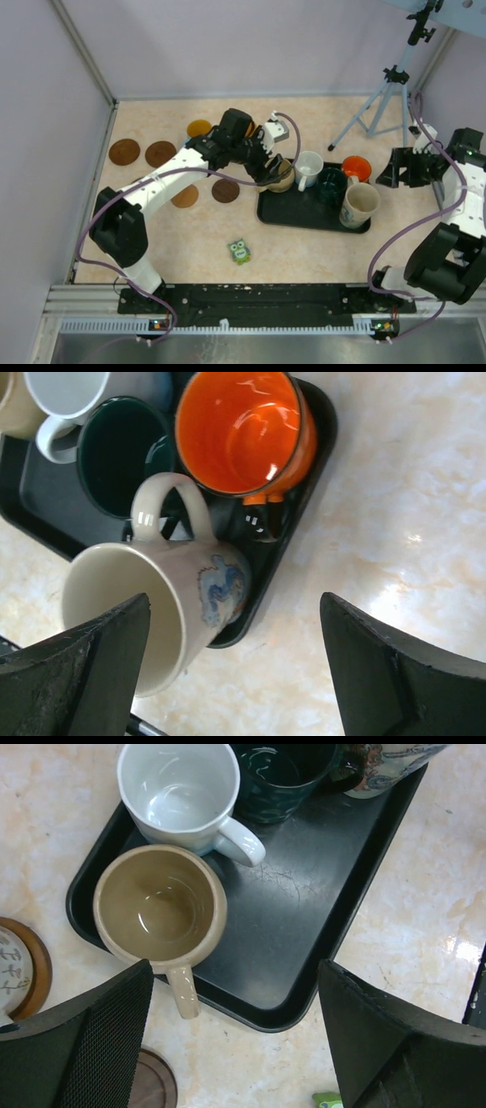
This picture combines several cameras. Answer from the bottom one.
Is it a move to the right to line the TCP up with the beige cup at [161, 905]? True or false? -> False
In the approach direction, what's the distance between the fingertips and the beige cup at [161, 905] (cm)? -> 13.3 cm
